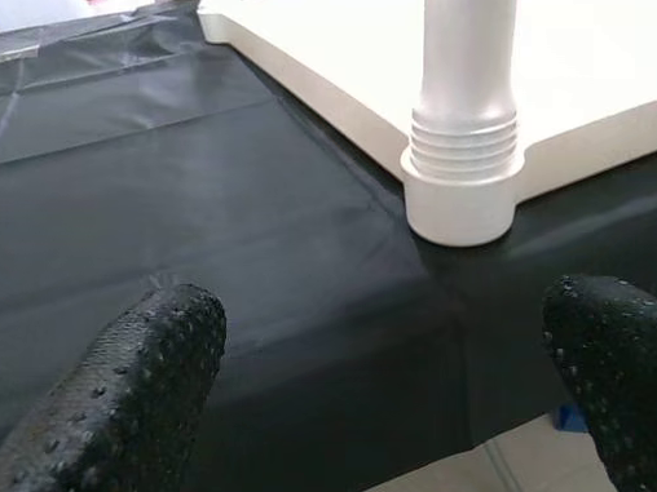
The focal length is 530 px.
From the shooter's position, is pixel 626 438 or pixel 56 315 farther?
pixel 56 315

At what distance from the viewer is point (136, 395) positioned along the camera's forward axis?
67mm

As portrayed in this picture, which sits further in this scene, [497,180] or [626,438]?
[497,180]

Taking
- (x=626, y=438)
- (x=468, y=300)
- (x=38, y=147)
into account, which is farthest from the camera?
(x=38, y=147)

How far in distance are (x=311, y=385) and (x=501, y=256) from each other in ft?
0.292

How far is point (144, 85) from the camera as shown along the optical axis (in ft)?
1.507

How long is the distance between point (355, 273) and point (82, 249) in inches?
5.32

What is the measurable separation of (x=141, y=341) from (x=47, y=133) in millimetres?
379

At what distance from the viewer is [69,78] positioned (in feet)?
1.675

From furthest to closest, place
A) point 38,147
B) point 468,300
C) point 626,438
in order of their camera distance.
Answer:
point 38,147, point 468,300, point 626,438

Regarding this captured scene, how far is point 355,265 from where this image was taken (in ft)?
0.695

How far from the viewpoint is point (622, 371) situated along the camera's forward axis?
7.4cm

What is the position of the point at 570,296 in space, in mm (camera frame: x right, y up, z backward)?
(44, -9, -92)

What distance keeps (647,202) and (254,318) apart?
0.555 ft

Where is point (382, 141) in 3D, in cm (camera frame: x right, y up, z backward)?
(2.8, 5.4, -27.0)

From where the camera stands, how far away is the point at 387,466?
201mm

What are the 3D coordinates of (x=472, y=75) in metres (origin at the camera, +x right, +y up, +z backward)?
(0.051, 0.061, -0.183)

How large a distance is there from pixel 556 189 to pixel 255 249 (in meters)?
0.137

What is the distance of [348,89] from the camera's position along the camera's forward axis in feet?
0.984

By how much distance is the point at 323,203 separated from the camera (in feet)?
0.839

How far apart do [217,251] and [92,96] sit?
0.298m

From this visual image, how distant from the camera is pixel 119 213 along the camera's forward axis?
0.906ft
